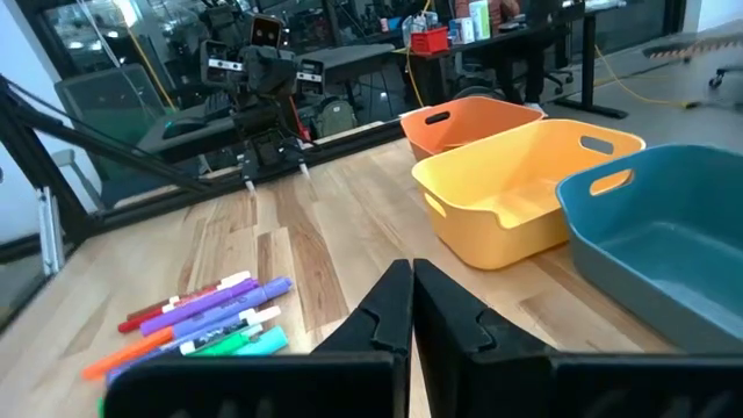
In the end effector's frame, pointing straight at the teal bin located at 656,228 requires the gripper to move down.
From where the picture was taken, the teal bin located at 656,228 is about 0.35 m away.
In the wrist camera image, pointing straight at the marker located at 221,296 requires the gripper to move down.
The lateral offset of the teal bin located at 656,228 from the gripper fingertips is 0.25 m to the right.
